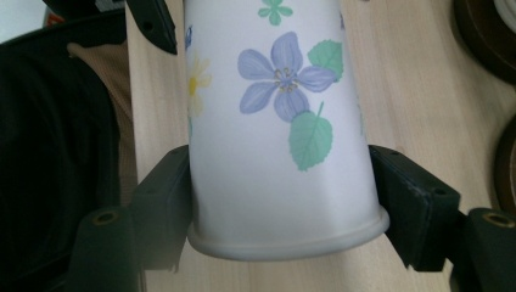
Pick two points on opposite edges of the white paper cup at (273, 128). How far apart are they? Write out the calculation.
True span ≈ 4.3 cm
Endpoints: (190, 130), (363, 127)
Span in pixels = sqrt((363 - 190)^2 + (130 - 127)^2) = 173 px
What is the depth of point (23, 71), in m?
0.236
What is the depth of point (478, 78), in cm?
14.8
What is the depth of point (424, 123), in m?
0.147
